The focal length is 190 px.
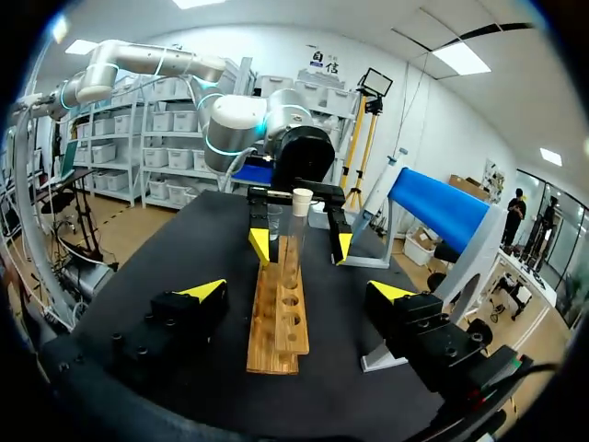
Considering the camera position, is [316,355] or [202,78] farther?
[202,78]

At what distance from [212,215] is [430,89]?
330.8 cm

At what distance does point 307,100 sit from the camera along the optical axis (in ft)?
5.420

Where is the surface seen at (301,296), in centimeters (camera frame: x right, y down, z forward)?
(0.4, 10.6, 24.0)

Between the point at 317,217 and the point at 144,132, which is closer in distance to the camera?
the point at 317,217

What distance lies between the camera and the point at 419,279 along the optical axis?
171.2 centimetres

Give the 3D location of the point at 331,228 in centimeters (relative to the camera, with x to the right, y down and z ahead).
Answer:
(4.4, 1.8, 25.5)

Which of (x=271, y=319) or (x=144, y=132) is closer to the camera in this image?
(x=271, y=319)

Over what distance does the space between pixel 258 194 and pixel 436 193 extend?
255mm

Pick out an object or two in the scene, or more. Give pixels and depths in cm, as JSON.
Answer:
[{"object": "tube", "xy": [296, 216], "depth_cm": 20.6}, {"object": "rack", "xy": [281, 318], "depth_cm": 20.1}]

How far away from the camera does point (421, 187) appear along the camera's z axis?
273 mm

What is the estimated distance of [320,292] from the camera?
1.211 feet

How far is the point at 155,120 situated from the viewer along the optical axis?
1.576 meters

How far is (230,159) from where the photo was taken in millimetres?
372

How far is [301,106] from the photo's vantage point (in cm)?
33.6

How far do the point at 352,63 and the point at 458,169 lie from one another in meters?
2.517

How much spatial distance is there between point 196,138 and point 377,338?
2.612m

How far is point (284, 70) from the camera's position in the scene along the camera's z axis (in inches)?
74.60
